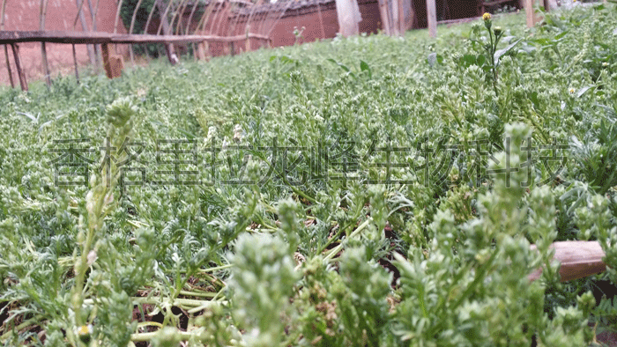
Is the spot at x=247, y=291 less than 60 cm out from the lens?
No.
